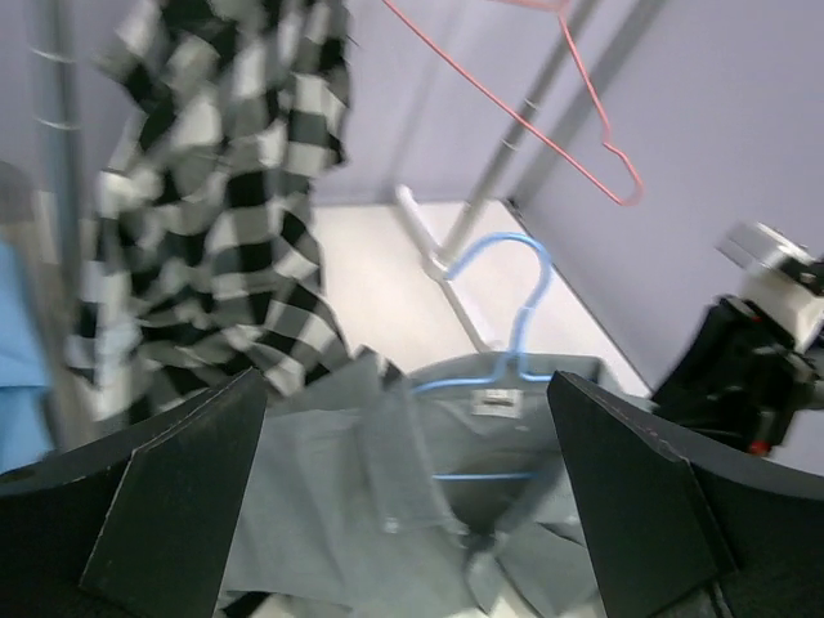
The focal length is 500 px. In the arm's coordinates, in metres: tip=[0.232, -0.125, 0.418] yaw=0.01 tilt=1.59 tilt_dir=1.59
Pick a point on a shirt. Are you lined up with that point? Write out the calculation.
Shirt: at (204, 264)
Where the gripper would land if lowered vertically: below the picture
Offset right in the picture ≈ -0.107 m
Offset up in the picture ≈ 0.245 m
Picture right, in the arm's axes = (cos(yaw), sin(yaw)) = (cos(0.01), sin(0.01)) = (1.000, 0.010)
Picture up, in the arm's axes = (-sin(yaw), cos(yaw)) = (-0.010, 1.000)
Move = offset right × picture right + offset up × picture up = -0.107 × (1.000, 0.010) + 0.245 × (-0.010, 1.000) = (-0.109, 0.244) m
Target = tip + move = (0.232, -0.125) + (-0.109, 0.244) = (0.123, 0.119) m
Distance to move = √((-0.109)² + 0.244²) = 0.267 m
Lined up (within 0.02 m)? 0.267 ≥ 0.02, so no
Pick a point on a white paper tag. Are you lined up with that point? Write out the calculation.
White paper tag: at (493, 402)
Where the gripper would land if lowered vertically: below the picture
Offset right in the picture ≈ 0.119 m
Offset up in the picture ≈ 0.101 m
Picture right, in the arm's axes = (cos(yaw), sin(yaw)) = (cos(0.01), sin(0.01)) = (1.000, 0.010)
Picture up, in the arm's axes = (-sin(yaw), cos(yaw)) = (-0.010, 1.000)
Move = offset right × picture right + offset up × picture up = 0.119 × (1.000, 0.010) + 0.101 × (-0.010, 1.000) = (0.118, 0.102) m
Target = tip + move = (0.232, -0.125) + (0.118, 0.102) = (0.350, -0.023) m
Distance to move = √(0.118² + 0.102²) = 0.156 m
Lined up (within 0.02 m)? 0.156 ≥ 0.02, so no
